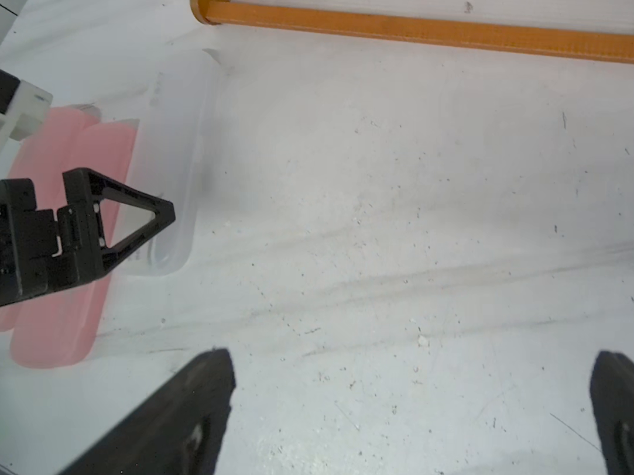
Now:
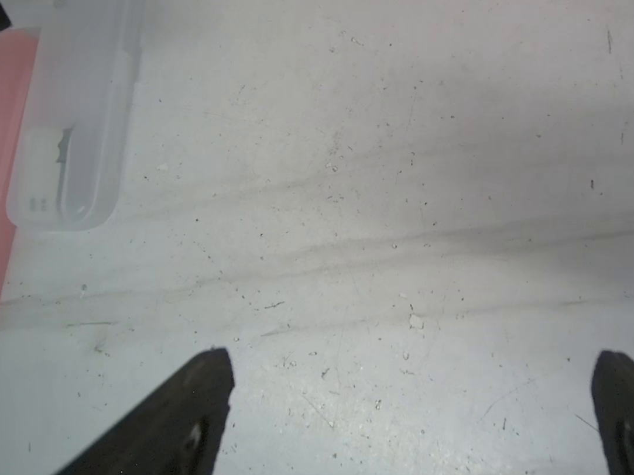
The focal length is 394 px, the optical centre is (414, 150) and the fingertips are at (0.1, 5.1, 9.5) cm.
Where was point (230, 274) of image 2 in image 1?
[278, 307]
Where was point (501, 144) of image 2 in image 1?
[486, 199]
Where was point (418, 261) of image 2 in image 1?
[424, 292]
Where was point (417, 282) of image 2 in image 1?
[424, 309]
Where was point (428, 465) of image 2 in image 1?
[434, 459]
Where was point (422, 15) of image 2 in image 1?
[424, 104]
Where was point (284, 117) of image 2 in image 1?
[320, 183]
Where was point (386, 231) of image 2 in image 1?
[398, 269]
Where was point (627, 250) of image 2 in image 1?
[584, 279]
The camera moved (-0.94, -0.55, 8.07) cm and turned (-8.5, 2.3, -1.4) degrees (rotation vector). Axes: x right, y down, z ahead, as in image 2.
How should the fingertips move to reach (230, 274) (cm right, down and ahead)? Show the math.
Same point in image 1: (278, 307)
Lens distortion: small
Without the rotation = (278, 307) rotated by (8.5, -2.3, 1.4) degrees = (264, 241)
Shift in x = 264 - 230 = 34 px
Pixels from centre = 264 - 414 = -150 px
Depth = (focal length × move right - pixels from centre × move ahead) / shift = (394 × (-0.94) - (-150) × 8.07) / 34 = (-370.36 - (-1210.5)) / 34 = 840.14 / 34 = 24.7 cm
Right of the camera ≈ -11.6 cm
Down from the camera ≈ 7.3 cm
Offset = (right, down, depth) - fingertips = (-11.6, 7.3, 24.7) - (0.1, 5.1, 9.5) = (-11.7, 2.2, 15.2) cm
Would the fingertips close on that exact spot? no
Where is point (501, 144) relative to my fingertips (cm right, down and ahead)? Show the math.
Same point in image 1: (486, 199)
Lens distortion: small
Without the rotation = (486, 199) rotated by (8.5, -2.3, 1.4) degrees = (469, 142)
Shift in x = 469 - 501 = -32 px
Pixels from centre = 469 - 414 = 55 px
Depth = (focal length × move right - pixels from centre × move ahead) / shift = (394 × (-0.94) - 55 × 8.07) / (-32) = (-370.36 - 443.85) / (-32) = -814.21 / (-32) = 25.4 cm
Right of the camera = (x - centre x) × depth / focal length = (501 - 414) × 25.4 / 394 = 5.6 cm
Down from the camera = (y - centre y) × depth / focal length = (144 - 150) × 25.4 / 394 = -0.4 cm
Offset = (right, down, depth) - fingertips = (5.6, -0.4, 25.4) - (0.1, 5.1, 9.5) = (5.5, -5.5, 15.9) cm
Would the fingertips close on that exact spot? no
